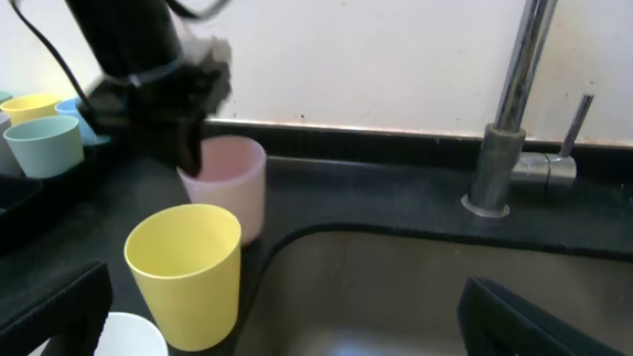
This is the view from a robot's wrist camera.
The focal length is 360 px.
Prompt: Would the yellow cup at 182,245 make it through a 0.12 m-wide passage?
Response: Yes.

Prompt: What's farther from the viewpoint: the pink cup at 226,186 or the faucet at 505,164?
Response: faucet

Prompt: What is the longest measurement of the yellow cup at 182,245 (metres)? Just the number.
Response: 0.100

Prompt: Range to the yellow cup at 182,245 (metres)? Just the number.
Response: 0.280

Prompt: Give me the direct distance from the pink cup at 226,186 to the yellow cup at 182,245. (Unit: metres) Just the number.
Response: 0.059

